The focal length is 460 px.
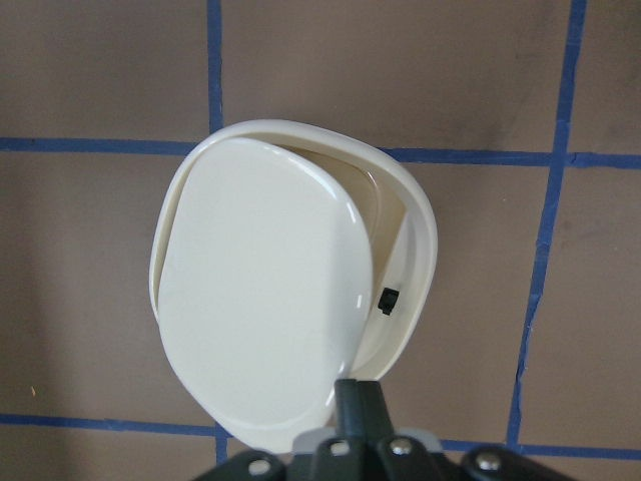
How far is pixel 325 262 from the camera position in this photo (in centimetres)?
18.7

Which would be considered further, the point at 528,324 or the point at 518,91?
the point at 528,324

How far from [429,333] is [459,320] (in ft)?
0.08

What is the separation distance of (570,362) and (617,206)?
0.13 meters

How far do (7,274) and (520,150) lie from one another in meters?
0.41

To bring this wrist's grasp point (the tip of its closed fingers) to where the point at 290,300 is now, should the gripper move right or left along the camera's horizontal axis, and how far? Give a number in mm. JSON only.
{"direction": "left", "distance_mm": 26}

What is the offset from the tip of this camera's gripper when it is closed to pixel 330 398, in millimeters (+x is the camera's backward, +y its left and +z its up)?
(-28, 9, -5)

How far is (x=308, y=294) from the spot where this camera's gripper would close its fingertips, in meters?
0.05

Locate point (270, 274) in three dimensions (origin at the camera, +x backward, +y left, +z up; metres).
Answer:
(-0.197, 0.024, -0.016)

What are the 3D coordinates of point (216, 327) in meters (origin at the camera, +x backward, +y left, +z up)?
(-0.211, 0.050, -0.041)

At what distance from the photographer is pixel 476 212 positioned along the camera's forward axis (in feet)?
1.11

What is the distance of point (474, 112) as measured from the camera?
0.32 metres

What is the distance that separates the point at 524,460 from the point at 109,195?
0.33 metres

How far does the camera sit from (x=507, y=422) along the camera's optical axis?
14.96 inches

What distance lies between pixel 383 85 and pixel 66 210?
0.26m

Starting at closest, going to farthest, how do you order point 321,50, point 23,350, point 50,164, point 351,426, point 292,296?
point 351,426
point 292,296
point 321,50
point 50,164
point 23,350

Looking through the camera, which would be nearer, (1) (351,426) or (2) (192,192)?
(1) (351,426)

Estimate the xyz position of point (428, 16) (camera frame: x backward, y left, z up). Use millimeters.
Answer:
(-307, -68, 147)

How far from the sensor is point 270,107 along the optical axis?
1.071 ft

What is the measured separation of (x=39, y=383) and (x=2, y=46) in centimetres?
27.0

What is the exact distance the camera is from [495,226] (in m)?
0.34

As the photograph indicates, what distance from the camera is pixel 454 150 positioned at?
328 mm

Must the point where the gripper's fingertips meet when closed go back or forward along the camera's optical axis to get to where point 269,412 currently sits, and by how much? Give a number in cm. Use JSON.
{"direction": "forward", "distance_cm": 4.3}

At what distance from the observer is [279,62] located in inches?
12.54

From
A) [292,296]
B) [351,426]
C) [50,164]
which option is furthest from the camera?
[50,164]

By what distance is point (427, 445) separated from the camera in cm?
12.5

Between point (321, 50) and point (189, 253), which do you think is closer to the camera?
point (189, 253)
